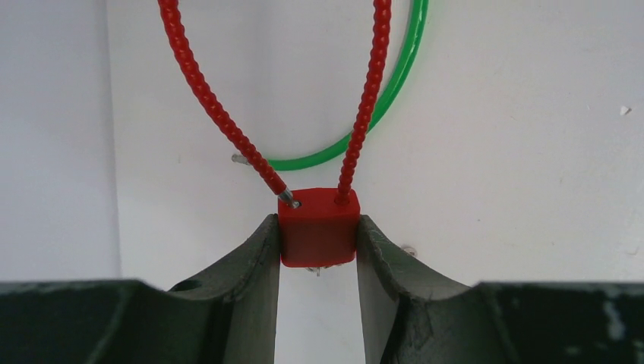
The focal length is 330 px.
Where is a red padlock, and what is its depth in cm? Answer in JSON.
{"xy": [318, 225], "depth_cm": 13.0}
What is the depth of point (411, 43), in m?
0.260
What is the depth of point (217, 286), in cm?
7.1
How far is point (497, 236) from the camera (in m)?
0.262
